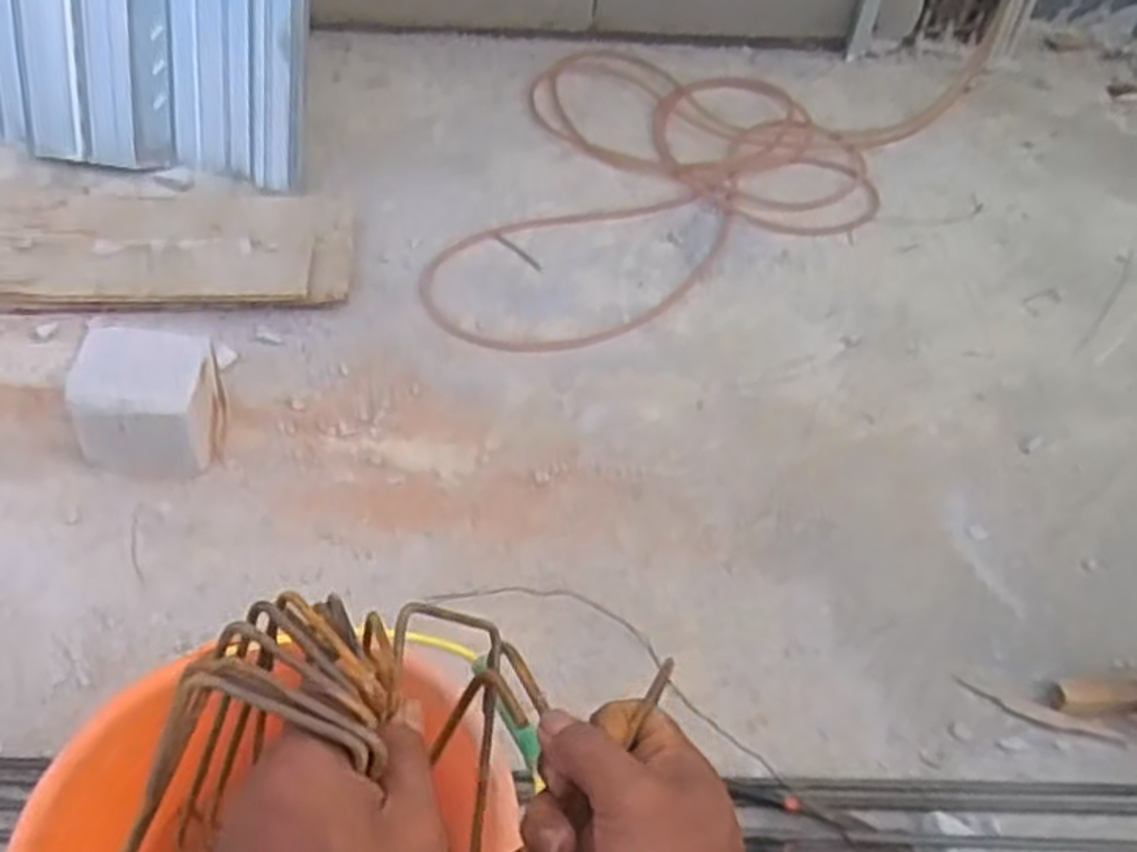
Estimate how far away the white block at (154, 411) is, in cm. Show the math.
Opposite edges: (64, 402), (225, 402)
Physical span ≈ 17.6 cm
Span in pixels = 225 - 64 = 161 px
Focal length ≈ 1010 px
Distance from the camera = focal length × physical span / span in pixels = 1010 × 17.6 / 161 = 110.4 cm
